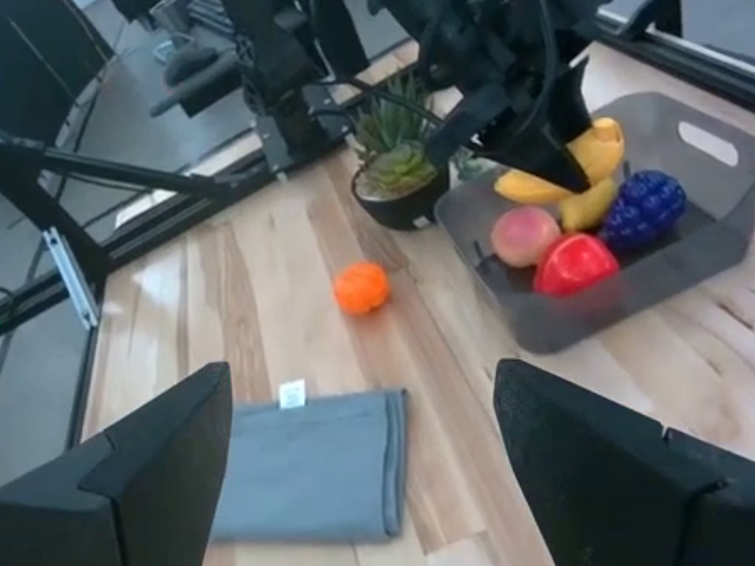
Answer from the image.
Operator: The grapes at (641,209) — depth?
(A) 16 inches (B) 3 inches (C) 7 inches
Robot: (A) 16 inches
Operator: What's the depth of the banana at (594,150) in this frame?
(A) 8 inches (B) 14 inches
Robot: (B) 14 inches
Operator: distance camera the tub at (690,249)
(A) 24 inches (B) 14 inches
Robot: (B) 14 inches
